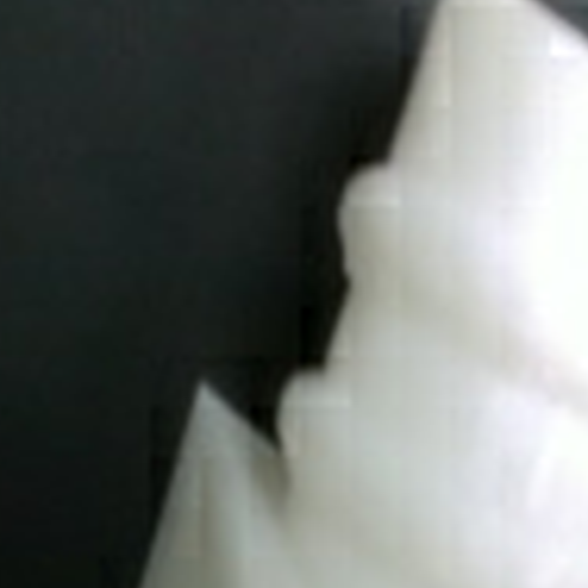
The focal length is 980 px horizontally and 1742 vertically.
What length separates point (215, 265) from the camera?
3.31 inches

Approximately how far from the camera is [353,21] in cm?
8.4

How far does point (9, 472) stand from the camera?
83 mm

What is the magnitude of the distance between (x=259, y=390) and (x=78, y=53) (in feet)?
0.07

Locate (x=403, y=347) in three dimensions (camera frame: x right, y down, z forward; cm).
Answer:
(0.7, 0.2, 6.6)

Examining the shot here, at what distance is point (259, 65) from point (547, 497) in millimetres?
32

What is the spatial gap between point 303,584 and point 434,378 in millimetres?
12

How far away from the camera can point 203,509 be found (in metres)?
0.07

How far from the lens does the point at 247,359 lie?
0.09 meters

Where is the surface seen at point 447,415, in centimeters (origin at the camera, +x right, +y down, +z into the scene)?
(1.0, 0.4, 6.4)

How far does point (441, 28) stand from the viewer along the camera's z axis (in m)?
0.07

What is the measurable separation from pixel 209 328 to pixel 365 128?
0.02 metres

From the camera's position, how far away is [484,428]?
6.4 centimetres

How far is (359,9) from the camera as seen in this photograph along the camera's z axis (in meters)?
0.08

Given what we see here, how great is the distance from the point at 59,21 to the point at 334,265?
0.084ft

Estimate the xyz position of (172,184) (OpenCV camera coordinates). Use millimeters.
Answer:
(-10, -5, 83)

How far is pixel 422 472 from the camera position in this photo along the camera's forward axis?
0.06m
